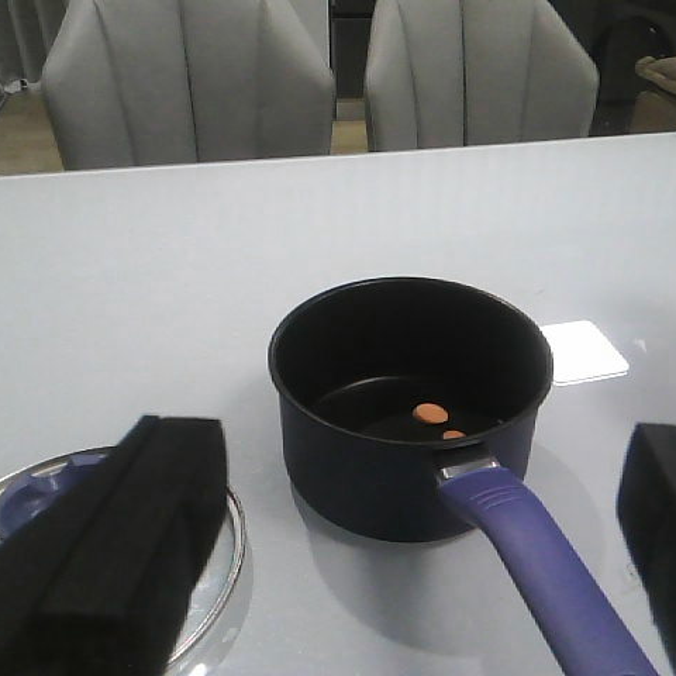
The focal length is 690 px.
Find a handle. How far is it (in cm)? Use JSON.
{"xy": [587, 637], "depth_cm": 24.9}
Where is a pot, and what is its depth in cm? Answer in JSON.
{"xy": [372, 348], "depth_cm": 50.7}
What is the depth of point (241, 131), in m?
1.319
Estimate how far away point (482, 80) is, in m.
1.410
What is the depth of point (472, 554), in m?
0.399
